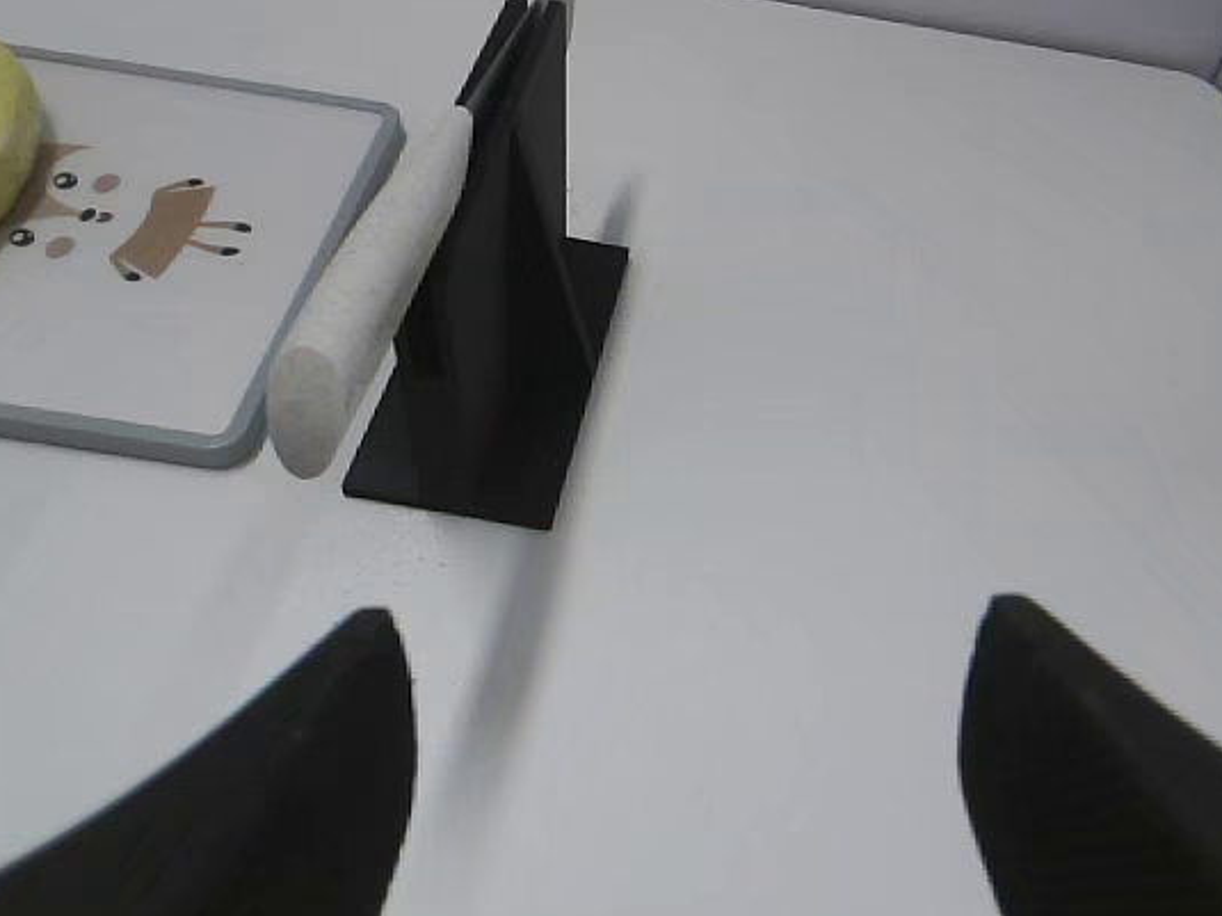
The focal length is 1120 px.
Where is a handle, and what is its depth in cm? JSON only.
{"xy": [330, 355], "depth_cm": 25.9}
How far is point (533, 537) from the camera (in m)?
0.408
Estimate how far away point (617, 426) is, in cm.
44.5
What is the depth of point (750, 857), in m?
0.345
